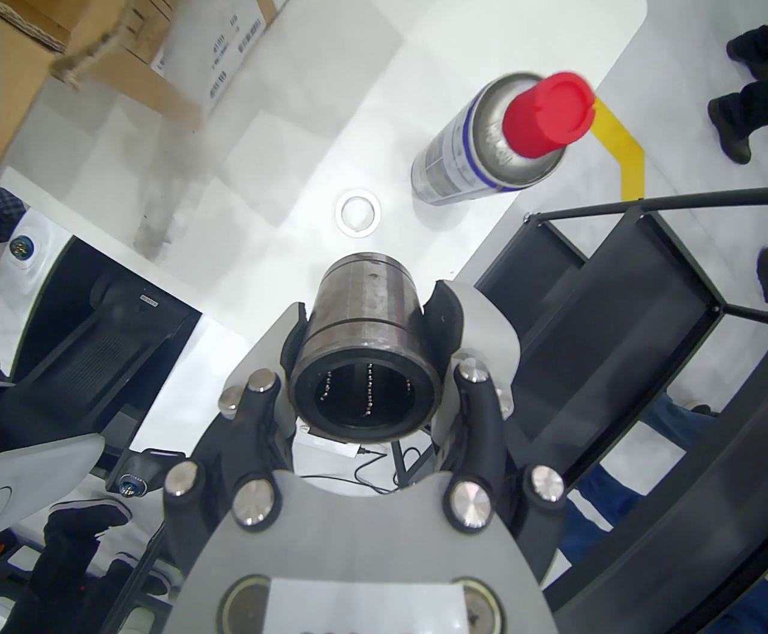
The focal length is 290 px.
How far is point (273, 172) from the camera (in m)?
0.293
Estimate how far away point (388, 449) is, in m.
1.110
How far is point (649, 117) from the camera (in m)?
0.813
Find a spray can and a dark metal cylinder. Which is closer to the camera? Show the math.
Spray can: at (486, 156), depth ≈ 15.2 cm
Dark metal cylinder: at (363, 353), depth ≈ 8.8 cm
Compare the depths: 8.8 < 15.2
Closer: dark metal cylinder
